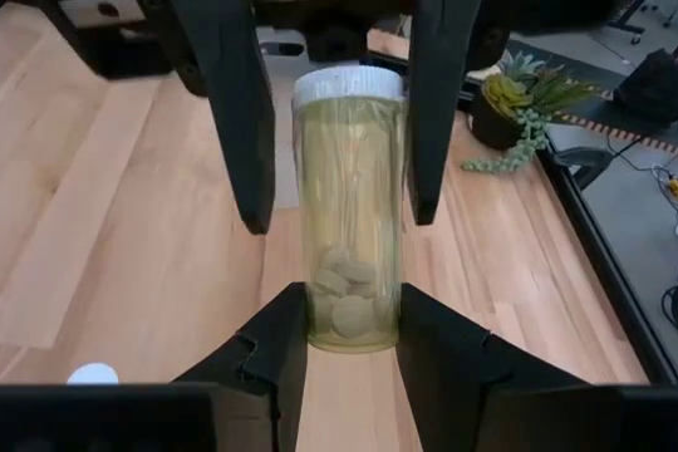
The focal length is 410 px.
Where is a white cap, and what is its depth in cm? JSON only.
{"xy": [342, 80], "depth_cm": 9.0}
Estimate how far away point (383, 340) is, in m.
0.094
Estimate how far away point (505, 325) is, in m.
0.389
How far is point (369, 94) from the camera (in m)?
0.091
